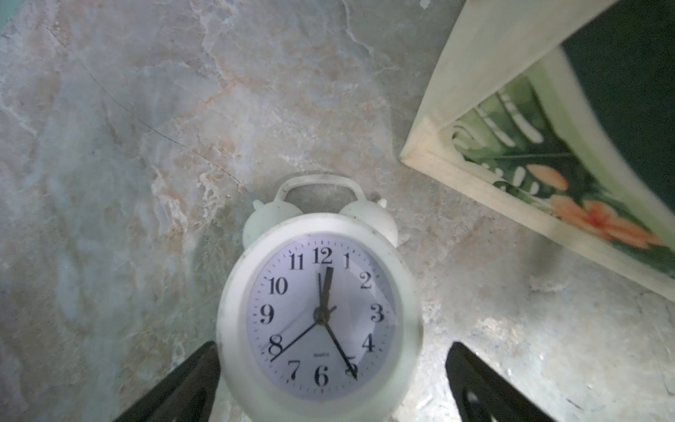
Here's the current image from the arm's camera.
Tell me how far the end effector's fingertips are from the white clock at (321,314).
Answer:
1.3 cm from the fingertips.
